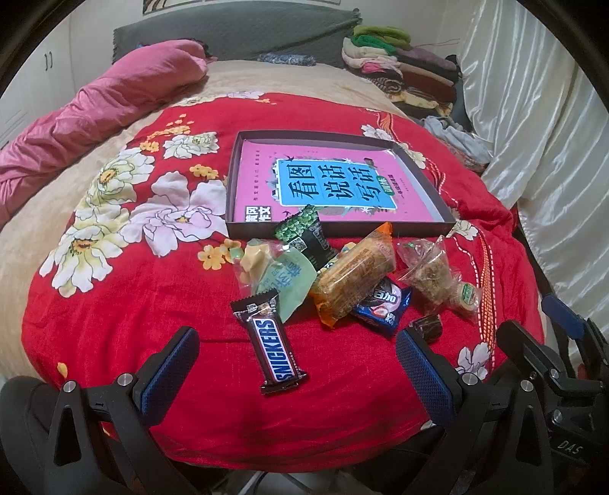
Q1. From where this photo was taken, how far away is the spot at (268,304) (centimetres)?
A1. 19.1 centimetres

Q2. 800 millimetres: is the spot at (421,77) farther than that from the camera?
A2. yes

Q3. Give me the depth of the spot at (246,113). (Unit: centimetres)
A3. 46.3 centimetres

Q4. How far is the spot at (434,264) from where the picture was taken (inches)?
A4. 8.1 inches

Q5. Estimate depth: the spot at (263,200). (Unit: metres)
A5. 0.291 metres

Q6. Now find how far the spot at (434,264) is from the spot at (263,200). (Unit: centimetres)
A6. 21.4 centimetres

